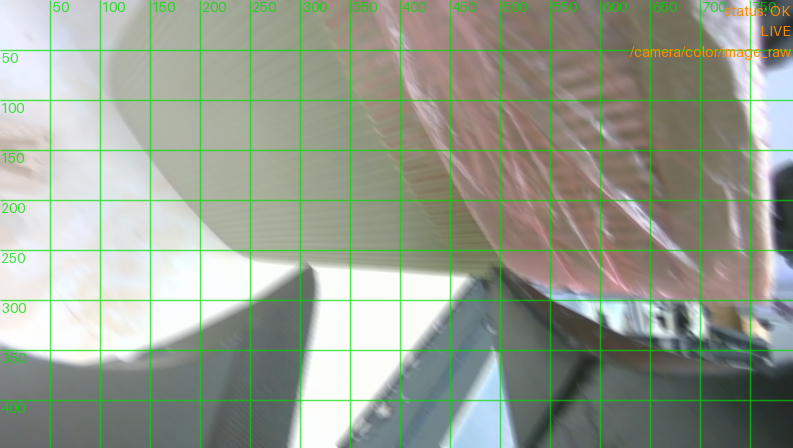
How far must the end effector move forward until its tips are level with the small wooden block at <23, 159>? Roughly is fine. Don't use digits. Sixty-nine millimetres
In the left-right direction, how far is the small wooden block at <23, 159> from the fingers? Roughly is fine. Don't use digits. Left: one hundred eighty-six millimetres
